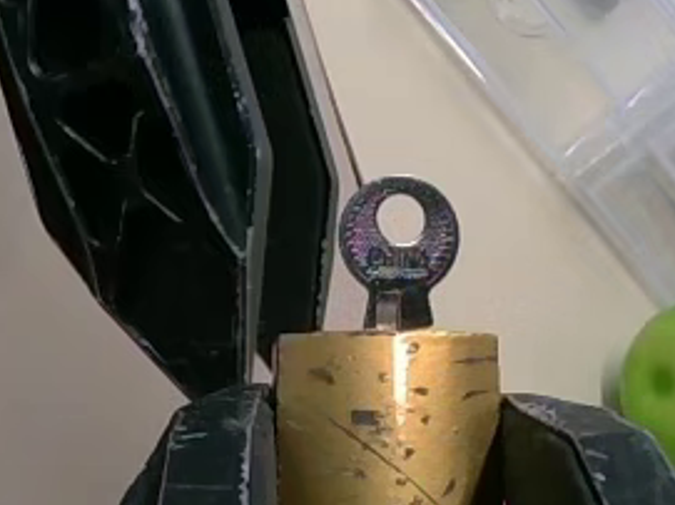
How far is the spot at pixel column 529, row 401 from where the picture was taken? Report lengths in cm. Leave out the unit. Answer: 9.9
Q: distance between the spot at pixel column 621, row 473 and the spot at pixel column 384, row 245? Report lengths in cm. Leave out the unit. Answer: 4.1
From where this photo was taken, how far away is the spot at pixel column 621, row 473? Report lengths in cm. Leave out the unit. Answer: 8.0
